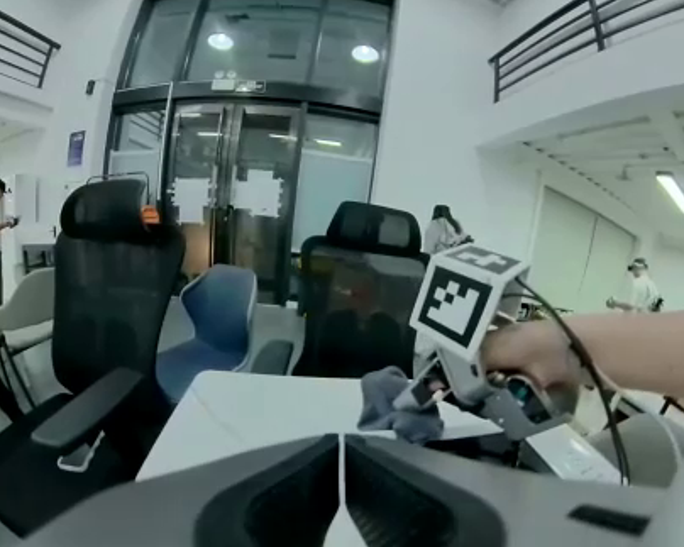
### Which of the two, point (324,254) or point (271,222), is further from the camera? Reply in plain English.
It's point (271,222).

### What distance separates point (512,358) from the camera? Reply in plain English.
Approximately 0.18 metres.

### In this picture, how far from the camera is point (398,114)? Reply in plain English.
It's about 2.81 metres away.

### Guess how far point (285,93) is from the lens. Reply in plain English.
About 2.75 metres.

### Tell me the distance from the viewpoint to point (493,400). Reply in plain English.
Looks like 0.18 metres.

